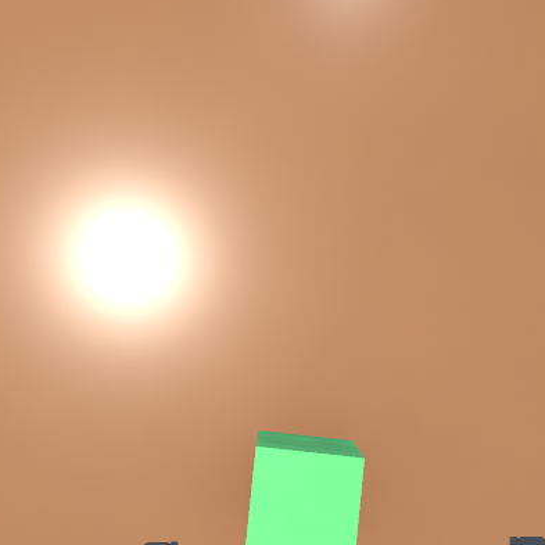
[request] Does the block at (305, 499) or the spot at pixel (29, 38) sit farther from the camera?
[reply] The spot at pixel (29, 38), it's more distant.
[request] please estimate depth for the spot at pixel (283, 341)
No need to be exact.
[reply] Roughly 0.22 m.
[request] What's the range from the camera to the spot at pixel (36, 52)? No need to be exact.
[reply] It's about 0.23 m away.
[request] What's the distance from my viewpoint to the spot at pixel (218, 296)? No need to be exact.
[reply] That's 0.22 m.
[request] Tell me how far into the scene the spot at pixel (58, 340) sits, measured from the camera. No need to be exact.
[reply] Maybe 0.22 m.
